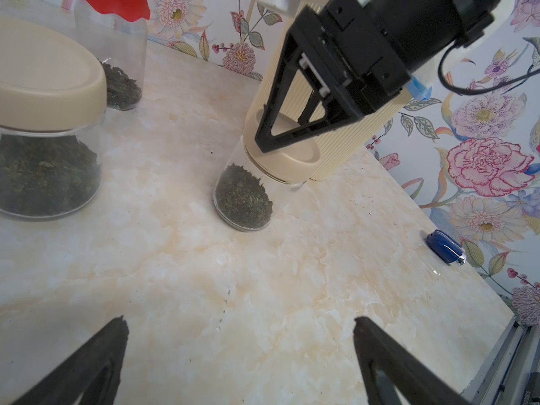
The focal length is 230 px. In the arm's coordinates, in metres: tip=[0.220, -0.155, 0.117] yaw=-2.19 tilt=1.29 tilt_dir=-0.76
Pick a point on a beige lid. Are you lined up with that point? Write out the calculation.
Beige lid: at (10, 71)
Spot straight below the gripper: (174, 381)
Gap right in the picture ≈ -0.136 m
Gap up in the picture ≈ 0.097 m
Picture right, in the arm's axes = (cos(yaw), sin(yaw)) = (cos(-2.19), sin(-2.19)) = (-0.580, -0.814)
Picture up, in the arm's axes = (-sin(yaw), cos(yaw)) = (0.814, -0.580)
Move = gap right * picture right + gap up * picture up = -0.136 * (-0.580, -0.814) + 0.097 * (0.814, -0.580) = (0.158, 0.054) m
Target = tip + move = (0.220, -0.155) + (0.158, 0.054) = (0.378, -0.101) m
Length of the move = sqrt(0.158^2 + 0.054^2) = 0.167 m
Lined up (within 0.02 m)? 0.167 >= 0.02, so no
